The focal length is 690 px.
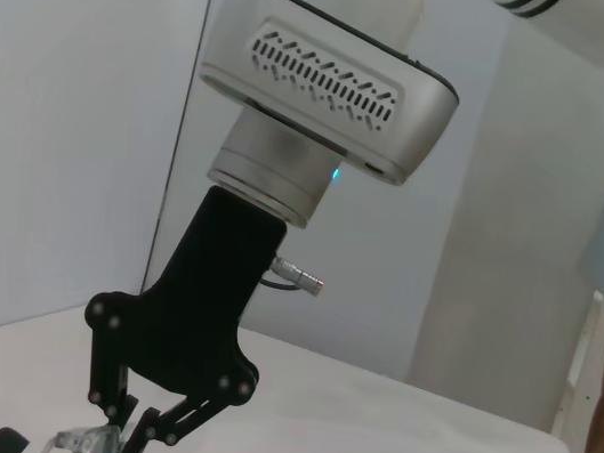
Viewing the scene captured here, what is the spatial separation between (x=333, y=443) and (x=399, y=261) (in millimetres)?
325

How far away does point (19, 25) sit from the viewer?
0.60 m

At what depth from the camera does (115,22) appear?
736 millimetres

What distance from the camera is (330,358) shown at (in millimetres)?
896

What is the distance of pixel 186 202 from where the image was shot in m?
0.96

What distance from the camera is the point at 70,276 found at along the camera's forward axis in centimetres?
80.0

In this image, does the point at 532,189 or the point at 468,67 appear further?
the point at 532,189

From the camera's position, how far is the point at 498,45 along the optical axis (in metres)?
0.87

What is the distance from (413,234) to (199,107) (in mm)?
335

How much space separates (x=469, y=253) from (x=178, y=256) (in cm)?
82.9

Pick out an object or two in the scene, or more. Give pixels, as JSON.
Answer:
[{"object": "clear glasses", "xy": [70, 451]}]

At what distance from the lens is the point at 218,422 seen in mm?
624

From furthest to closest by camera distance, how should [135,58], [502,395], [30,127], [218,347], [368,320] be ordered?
[502,395] → [368,320] → [135,58] → [30,127] → [218,347]

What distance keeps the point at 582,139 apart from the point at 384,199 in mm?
604

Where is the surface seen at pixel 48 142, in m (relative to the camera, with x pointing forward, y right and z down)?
(0.689, -0.250, -0.084)

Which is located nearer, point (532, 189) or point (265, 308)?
point (265, 308)

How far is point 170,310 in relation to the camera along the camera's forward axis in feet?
1.06

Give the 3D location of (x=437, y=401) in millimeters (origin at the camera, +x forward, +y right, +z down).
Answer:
(842, 163, 210)
